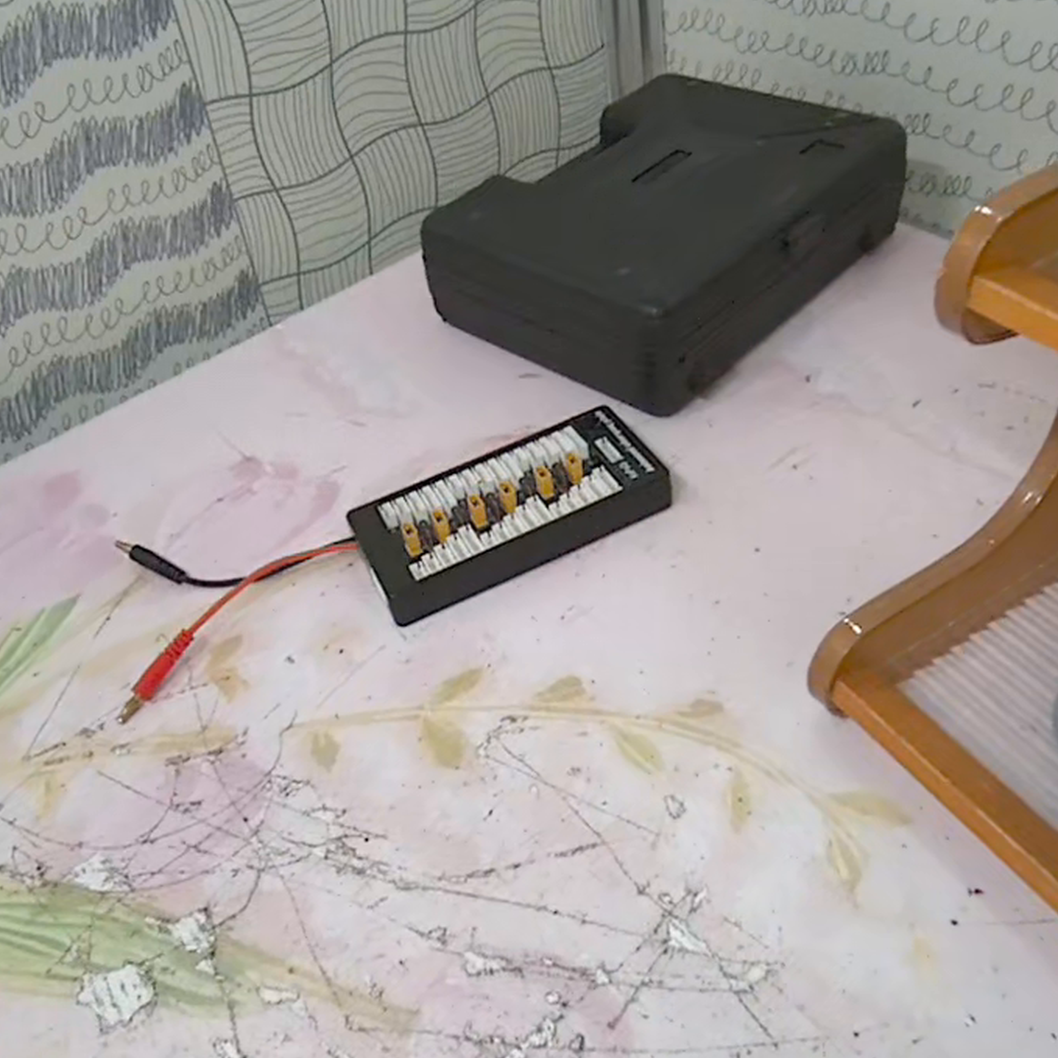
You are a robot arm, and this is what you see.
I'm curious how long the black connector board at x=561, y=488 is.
Around 13.9 centimetres
